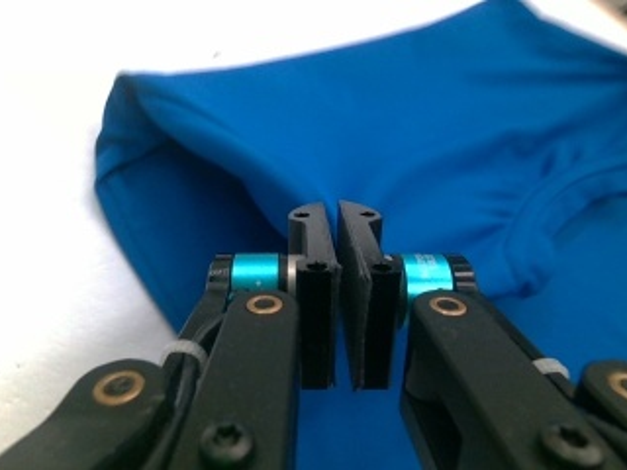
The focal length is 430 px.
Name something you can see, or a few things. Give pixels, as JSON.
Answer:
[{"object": "shirt", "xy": [428, 128]}]

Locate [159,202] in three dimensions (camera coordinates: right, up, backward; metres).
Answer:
(-0.058, 0.012, -0.159)

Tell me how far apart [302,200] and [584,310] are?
0.493 ft

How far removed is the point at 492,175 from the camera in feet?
0.687

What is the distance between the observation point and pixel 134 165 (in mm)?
162

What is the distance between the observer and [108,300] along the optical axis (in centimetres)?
13.6

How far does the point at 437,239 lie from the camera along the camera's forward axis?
0.578ft

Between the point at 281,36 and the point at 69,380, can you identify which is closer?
the point at 69,380

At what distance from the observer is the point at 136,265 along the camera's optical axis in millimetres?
145

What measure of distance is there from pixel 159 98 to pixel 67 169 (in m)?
0.049

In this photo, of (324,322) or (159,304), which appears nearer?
(324,322)

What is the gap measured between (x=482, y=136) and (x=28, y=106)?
0.679ft

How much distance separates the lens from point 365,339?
88 mm

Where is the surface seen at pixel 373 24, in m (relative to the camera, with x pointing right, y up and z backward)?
(0.040, 0.142, -0.287)

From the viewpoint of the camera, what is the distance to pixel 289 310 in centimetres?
7.3

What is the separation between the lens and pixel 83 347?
12.7 centimetres

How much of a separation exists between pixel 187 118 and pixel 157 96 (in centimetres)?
1.4

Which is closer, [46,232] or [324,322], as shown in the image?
[324,322]
